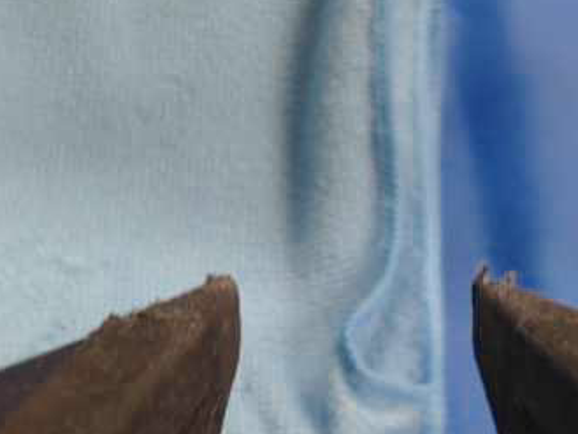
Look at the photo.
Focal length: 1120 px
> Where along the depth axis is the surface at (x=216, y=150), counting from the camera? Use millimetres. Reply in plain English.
The camera is separated from the surface at (x=216, y=150) by 280 mm.
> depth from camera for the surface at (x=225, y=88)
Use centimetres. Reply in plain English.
Relative to the camera, the surface at (x=225, y=88) sits at a depth of 28.7 cm.
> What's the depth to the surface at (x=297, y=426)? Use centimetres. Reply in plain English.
In camera coordinates, the surface at (x=297, y=426) has a depth of 24.3 cm.
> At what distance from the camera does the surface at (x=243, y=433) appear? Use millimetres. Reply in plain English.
In camera coordinates, the surface at (x=243, y=433) has a depth of 242 mm.
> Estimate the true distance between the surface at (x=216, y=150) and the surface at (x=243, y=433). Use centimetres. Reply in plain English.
The 3D distance between the surface at (x=216, y=150) and the surface at (x=243, y=433) comes to 7.5 cm.
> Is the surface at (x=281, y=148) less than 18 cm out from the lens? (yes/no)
No
